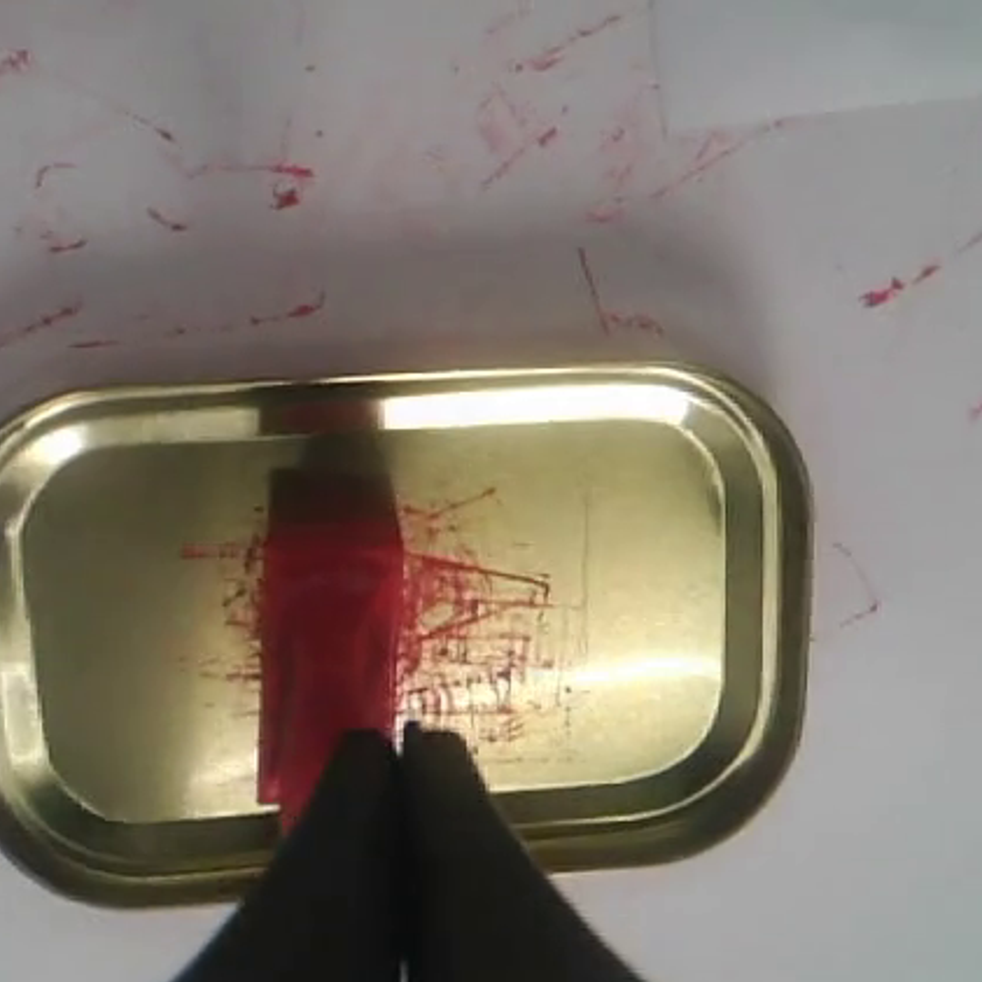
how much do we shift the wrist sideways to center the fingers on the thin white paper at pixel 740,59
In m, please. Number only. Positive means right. 0.053
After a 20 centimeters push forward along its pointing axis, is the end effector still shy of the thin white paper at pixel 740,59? No.
